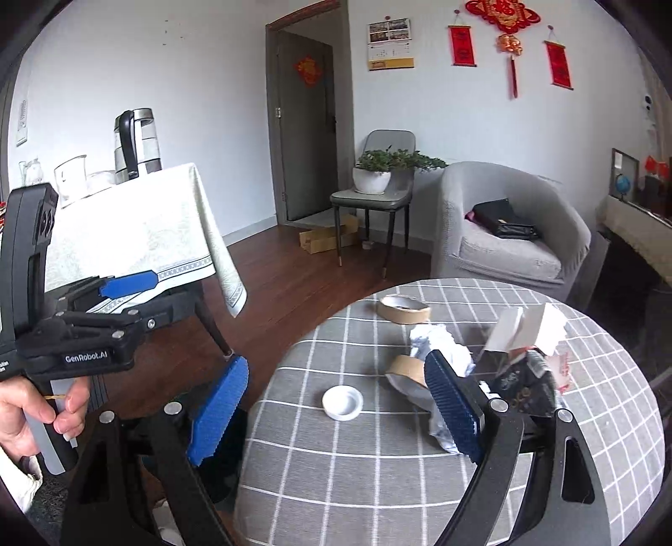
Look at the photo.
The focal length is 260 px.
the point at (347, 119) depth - 2.39 m
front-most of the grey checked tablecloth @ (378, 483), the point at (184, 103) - the grey checked tablecloth @ (378, 483)
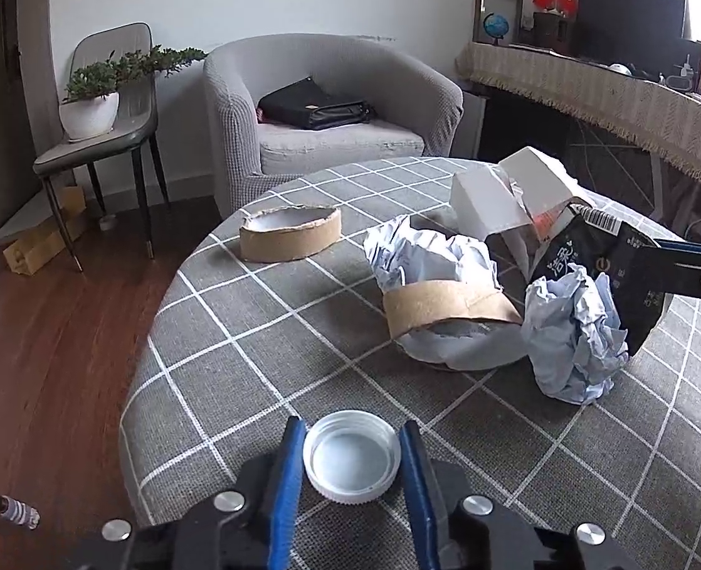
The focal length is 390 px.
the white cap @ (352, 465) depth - 0.11 m
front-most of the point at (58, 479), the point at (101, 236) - the point at (58, 479)
